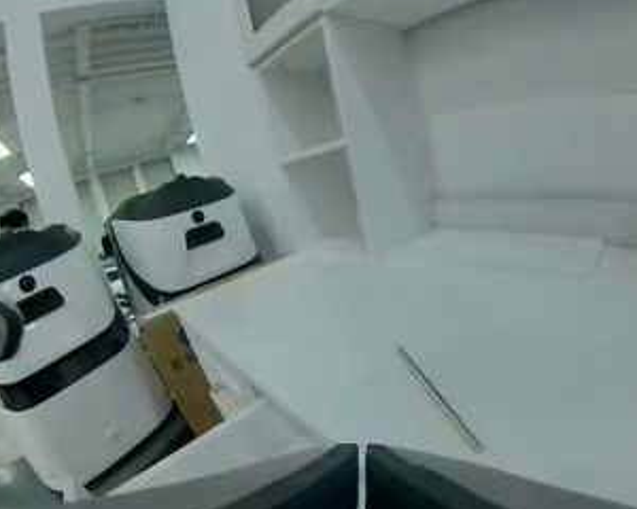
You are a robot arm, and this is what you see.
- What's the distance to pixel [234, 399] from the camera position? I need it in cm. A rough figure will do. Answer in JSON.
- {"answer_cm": 53}
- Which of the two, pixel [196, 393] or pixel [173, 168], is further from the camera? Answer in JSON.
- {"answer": "pixel [173, 168]"}
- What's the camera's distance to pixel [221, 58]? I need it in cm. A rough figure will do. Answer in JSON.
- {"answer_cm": 140}
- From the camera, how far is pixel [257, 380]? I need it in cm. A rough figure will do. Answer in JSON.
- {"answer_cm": 35}
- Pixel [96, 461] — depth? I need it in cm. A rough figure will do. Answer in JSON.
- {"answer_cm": 87}
